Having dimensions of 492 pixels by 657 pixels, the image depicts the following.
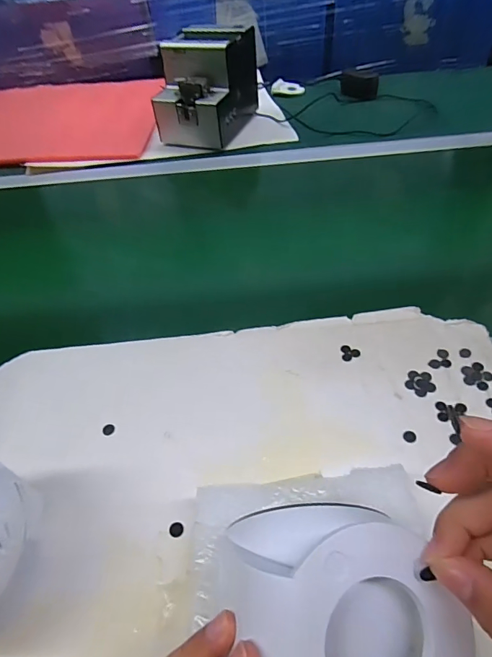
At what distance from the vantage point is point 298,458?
0.330 meters

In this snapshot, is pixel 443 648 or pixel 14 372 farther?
pixel 14 372

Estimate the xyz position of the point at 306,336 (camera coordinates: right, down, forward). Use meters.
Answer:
(0.062, 0.008, 0.415)

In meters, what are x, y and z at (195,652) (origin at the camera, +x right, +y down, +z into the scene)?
(-0.021, 0.131, 0.166)

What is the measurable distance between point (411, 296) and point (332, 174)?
1.487ft

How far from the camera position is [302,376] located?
1.262 ft

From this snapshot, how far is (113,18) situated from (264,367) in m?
0.928

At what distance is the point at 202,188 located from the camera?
1289mm

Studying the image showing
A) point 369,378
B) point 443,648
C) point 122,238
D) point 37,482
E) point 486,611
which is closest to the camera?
point 486,611

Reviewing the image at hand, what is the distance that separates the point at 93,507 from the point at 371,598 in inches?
8.64

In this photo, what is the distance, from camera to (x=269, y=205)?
1.349 metres

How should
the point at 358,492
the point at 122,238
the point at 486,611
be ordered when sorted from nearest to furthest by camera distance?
the point at 486,611
the point at 358,492
the point at 122,238

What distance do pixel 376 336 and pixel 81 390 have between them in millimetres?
290

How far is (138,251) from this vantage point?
1371 mm

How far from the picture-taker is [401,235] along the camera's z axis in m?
1.243

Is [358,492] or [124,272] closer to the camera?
[358,492]

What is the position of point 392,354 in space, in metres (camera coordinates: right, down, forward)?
(0.141, 0.025, 0.397)

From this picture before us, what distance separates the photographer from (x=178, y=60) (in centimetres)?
69.3

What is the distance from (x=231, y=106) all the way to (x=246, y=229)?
0.687m

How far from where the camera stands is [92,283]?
4.519 ft

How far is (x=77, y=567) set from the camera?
0.949 feet

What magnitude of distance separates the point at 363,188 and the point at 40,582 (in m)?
1.232

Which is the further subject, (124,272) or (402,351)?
(124,272)
